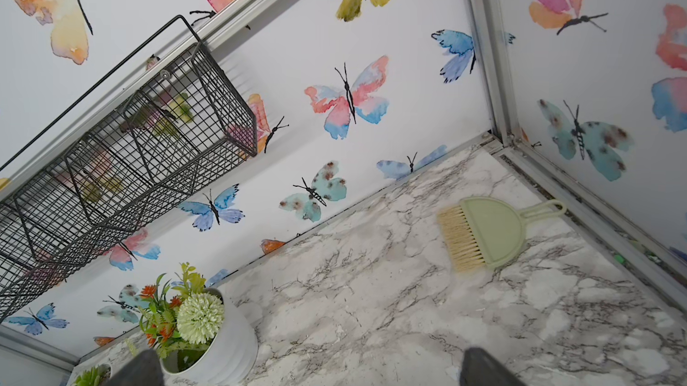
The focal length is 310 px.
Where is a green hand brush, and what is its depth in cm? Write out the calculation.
Pixel: (481, 227)
Edges: (500, 200), (506, 263)
Size in pixels = √((506 - 500)² + (263 - 200)²) = 63 px
Actual size ≈ 9.4 cm
Distance = focal length · actual size / size in pixels = 310 · 9.4 / 63 = 46.3 cm
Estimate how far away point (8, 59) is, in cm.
42.5
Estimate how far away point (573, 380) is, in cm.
31.1
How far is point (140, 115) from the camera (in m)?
0.479
